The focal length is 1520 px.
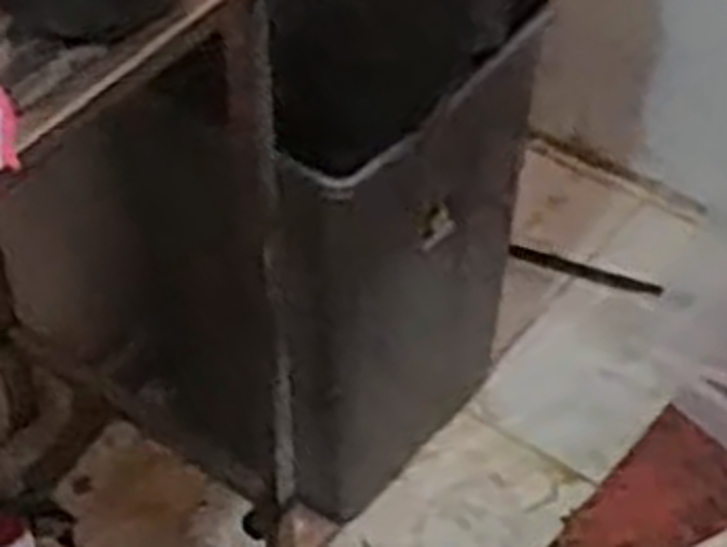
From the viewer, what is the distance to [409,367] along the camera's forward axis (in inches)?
61.25

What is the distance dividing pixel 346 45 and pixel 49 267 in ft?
1.319

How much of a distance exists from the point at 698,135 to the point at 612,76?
0.590 feet

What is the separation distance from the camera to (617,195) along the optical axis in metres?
1.772

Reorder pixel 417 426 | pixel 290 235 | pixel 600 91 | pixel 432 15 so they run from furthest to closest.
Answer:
1. pixel 600 91
2. pixel 417 426
3. pixel 290 235
4. pixel 432 15

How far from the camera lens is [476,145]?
1.423 meters

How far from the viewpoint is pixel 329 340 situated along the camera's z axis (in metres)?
1.520

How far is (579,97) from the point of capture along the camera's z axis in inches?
74.29

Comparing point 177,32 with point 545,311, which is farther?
point 545,311

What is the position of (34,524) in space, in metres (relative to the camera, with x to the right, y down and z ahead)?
(-0.247, 0.189, 1.123)

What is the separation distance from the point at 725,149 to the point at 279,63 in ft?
2.149

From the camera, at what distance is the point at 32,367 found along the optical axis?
1529 mm

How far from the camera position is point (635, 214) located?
1.761 metres

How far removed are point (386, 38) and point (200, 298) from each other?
389 mm

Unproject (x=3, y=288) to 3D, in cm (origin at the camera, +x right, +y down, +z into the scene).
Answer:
(-35.3, 1.4, 146.7)

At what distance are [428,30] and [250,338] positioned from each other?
0.435 metres

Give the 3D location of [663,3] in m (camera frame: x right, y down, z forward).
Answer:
(0.310, -0.281, 1.625)

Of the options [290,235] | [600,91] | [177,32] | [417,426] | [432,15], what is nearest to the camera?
[177,32]

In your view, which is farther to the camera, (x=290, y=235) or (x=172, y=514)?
(x=172, y=514)

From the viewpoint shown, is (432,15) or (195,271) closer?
(432,15)

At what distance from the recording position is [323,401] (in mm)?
1545

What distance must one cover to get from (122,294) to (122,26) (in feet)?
1.984

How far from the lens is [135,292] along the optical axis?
1.495m
